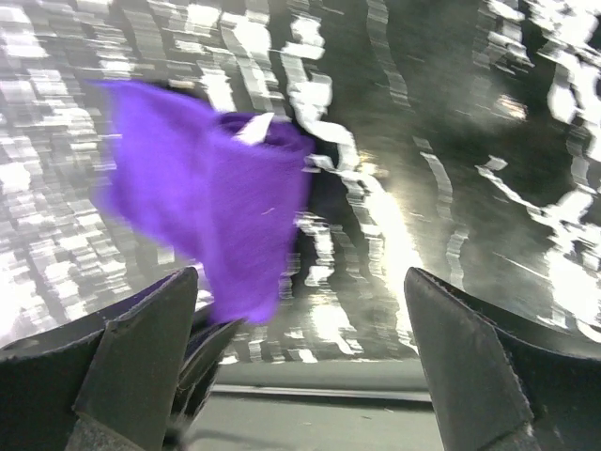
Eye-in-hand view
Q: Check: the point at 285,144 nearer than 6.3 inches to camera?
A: no
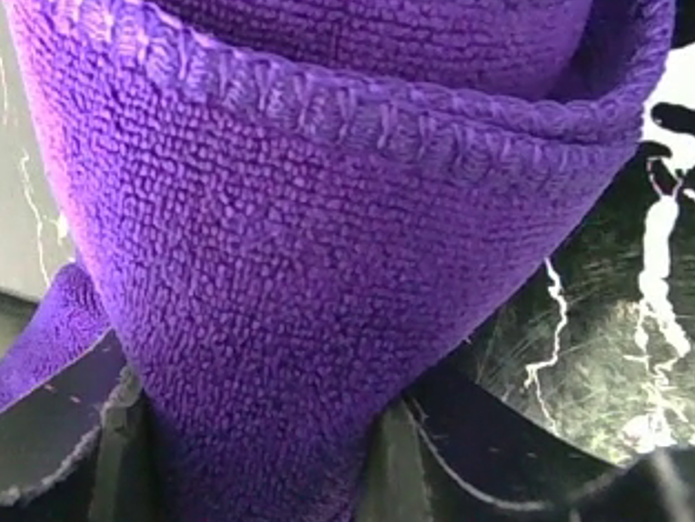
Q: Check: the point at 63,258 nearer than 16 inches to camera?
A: yes
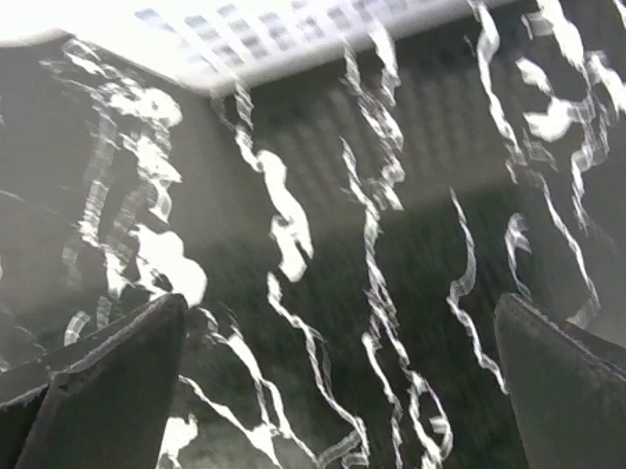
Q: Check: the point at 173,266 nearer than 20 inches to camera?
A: yes
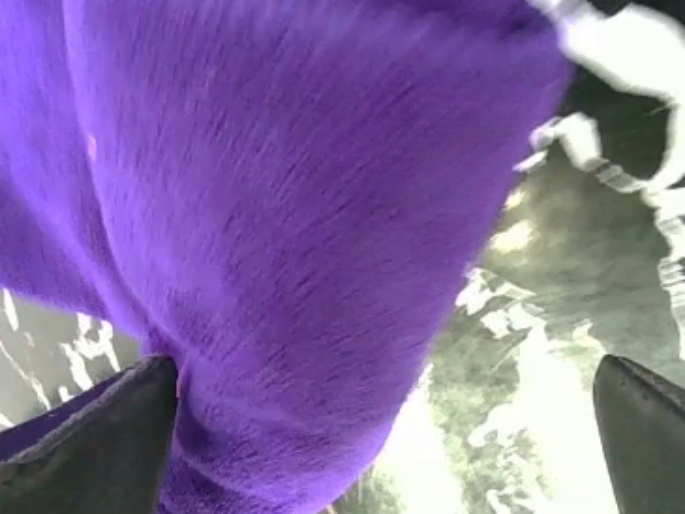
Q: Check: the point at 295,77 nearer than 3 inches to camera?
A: no
